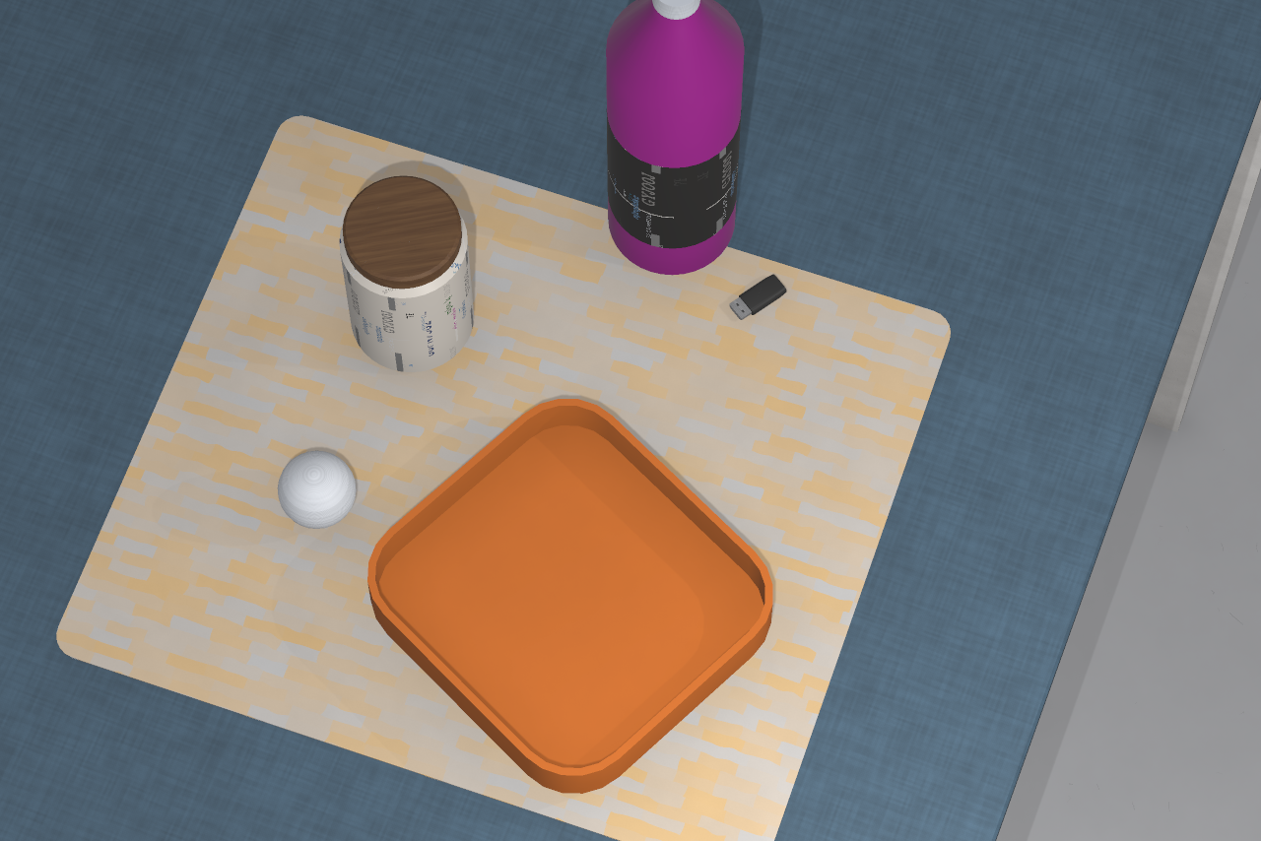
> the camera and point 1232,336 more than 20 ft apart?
No
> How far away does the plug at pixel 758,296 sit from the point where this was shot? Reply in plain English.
Estimated at 8.6 ft.
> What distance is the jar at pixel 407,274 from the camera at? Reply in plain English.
I'd say 8.2 ft.
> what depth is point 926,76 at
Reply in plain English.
Maybe 8.9 ft.
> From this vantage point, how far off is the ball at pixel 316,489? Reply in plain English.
The ball at pixel 316,489 sits about 8.3 ft away.
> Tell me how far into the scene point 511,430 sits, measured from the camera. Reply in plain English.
That's 8.4 ft.
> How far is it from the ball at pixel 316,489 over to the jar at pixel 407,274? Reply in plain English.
About 0.5 ft, straight-line.
